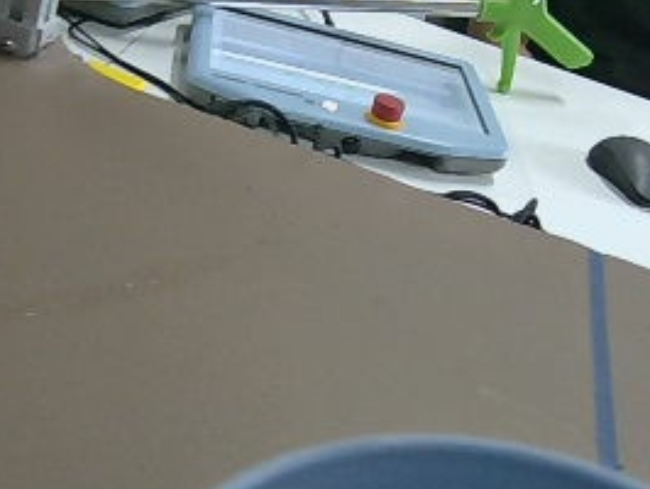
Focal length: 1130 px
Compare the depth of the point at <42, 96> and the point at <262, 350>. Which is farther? I think the point at <42, 96>.
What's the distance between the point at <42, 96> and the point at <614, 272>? 14.3 in or so.
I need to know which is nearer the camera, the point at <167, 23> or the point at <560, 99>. The point at <167, 23>, it seems.
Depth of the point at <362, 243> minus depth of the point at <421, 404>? Around 4.5 in, I think.
